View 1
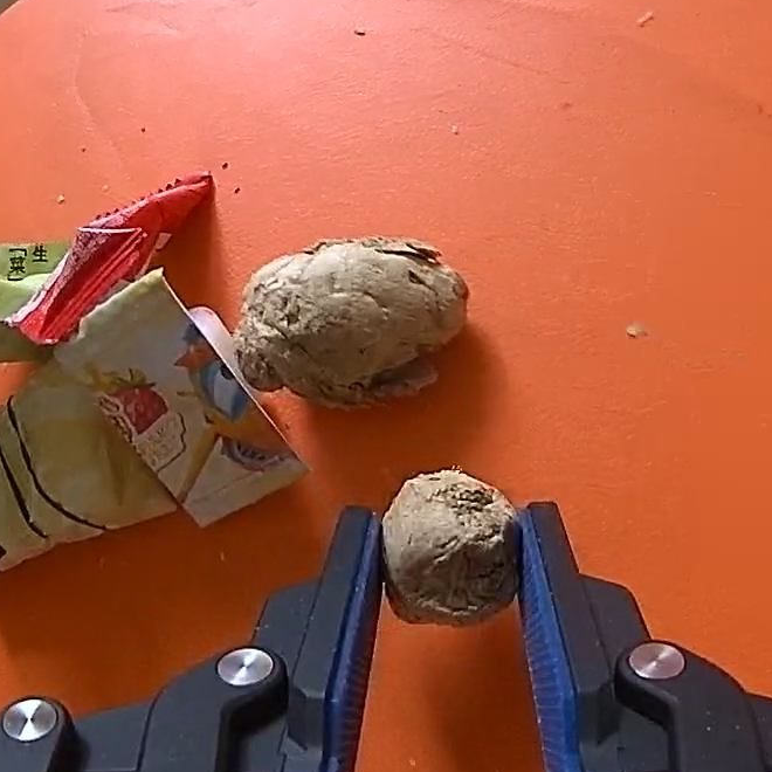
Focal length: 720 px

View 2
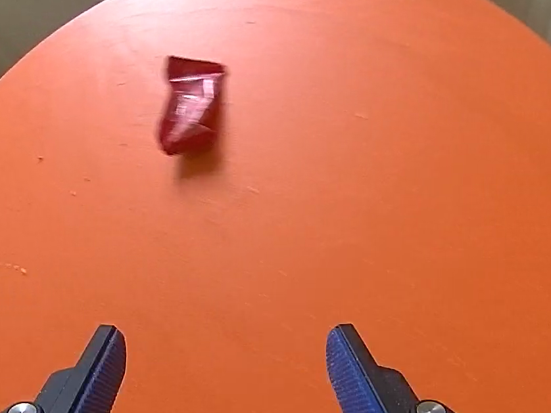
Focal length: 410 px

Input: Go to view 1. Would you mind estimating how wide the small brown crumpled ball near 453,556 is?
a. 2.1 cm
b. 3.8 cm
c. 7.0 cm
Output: a.
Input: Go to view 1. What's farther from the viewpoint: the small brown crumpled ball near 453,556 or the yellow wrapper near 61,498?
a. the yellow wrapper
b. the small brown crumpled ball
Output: a.
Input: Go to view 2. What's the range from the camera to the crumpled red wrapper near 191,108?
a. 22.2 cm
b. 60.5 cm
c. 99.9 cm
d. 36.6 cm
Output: a.
